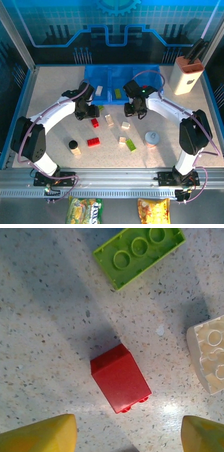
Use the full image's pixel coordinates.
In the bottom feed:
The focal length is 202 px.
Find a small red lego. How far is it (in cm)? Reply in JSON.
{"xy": [121, 378], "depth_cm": 14.6}
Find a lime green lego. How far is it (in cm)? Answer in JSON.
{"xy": [138, 251], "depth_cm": 14.7}
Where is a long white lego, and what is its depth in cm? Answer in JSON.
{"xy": [214, 354], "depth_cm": 16.8}
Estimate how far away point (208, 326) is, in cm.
16.0
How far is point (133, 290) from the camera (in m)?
0.163
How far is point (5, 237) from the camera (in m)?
0.137
